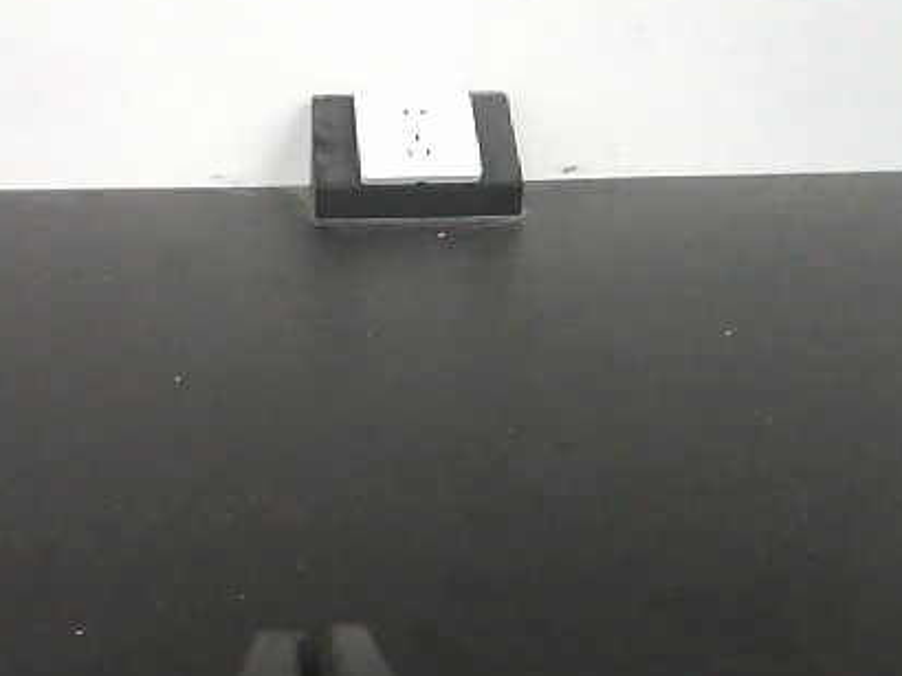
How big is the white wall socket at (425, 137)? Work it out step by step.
Physical size ≈ 8.6 cm
Opposite edges: (357, 137), (476, 137)
Apparent size = 476 - 357 = 119 px
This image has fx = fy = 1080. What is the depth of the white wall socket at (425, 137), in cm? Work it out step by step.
Depth = focal length · physical size / apparent size = 1080 · 8.6 / 119 = 78.1 cm
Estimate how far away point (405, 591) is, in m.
0.387
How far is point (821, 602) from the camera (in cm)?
37.9
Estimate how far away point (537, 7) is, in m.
0.798
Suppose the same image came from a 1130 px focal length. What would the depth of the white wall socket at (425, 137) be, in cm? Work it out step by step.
Depth = focal length · physical size / apparent size = 1130 · 8.6 / 119 = 81.7 cm
